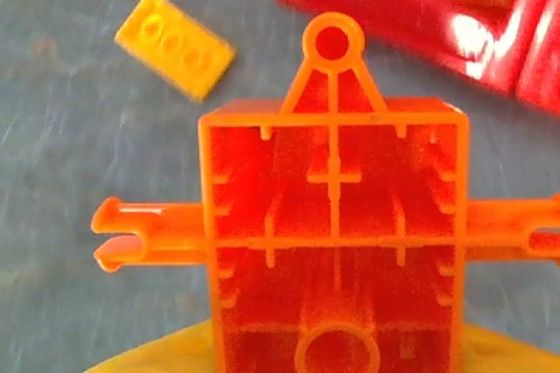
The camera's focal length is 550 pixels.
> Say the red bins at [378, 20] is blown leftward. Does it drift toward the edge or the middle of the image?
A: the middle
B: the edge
A
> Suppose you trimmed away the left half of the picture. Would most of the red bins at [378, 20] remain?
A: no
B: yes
B
